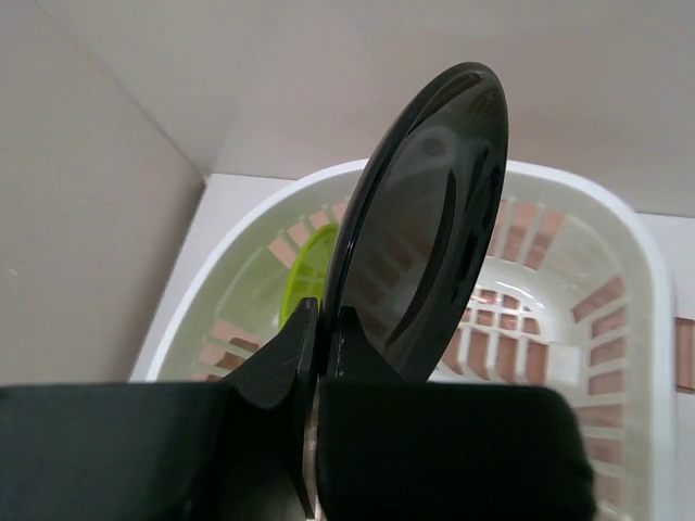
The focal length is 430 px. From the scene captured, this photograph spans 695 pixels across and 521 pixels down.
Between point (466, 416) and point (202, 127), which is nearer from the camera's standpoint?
point (466, 416)

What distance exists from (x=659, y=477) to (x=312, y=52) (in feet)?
1.199

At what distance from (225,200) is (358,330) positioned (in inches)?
19.38

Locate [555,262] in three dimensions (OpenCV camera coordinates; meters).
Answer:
(0.179, -0.002, 0.366)

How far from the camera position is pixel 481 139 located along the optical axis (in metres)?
0.176

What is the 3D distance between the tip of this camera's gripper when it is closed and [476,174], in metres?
0.089

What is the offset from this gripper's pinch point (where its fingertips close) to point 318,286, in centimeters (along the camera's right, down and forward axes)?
(-1.7, 0.1, 19.3)

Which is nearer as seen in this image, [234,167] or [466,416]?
[466,416]

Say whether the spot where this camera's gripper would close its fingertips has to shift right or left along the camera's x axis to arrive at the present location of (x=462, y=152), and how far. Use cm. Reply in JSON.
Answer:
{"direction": "right", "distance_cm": 5.2}

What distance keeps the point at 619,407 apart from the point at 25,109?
1.702 feet

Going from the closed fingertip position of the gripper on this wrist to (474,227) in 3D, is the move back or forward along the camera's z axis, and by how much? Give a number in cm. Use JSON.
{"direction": "forward", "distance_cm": 4.8}

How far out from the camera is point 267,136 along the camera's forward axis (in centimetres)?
47.7

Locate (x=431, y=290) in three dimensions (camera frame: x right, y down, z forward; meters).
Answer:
(0.037, 0.011, 0.187)

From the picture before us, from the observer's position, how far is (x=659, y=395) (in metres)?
0.232

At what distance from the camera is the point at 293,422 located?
0.068m

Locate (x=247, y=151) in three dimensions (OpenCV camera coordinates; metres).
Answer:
(-0.122, -0.137, 0.518)

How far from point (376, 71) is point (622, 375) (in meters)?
0.287

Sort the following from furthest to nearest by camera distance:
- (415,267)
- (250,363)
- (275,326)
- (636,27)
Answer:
(275,326) → (636,27) → (415,267) → (250,363)

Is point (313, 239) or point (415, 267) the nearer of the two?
point (415, 267)

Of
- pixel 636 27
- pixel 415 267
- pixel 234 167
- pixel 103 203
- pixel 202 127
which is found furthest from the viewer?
pixel 234 167

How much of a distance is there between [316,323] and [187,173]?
524 mm

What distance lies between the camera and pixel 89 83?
0.423 m

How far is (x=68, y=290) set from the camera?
1.425ft

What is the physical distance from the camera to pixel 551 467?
0.030m

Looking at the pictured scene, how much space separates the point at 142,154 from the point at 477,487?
1.820 feet

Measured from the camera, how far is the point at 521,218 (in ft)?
1.132

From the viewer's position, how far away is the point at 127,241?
49.9cm
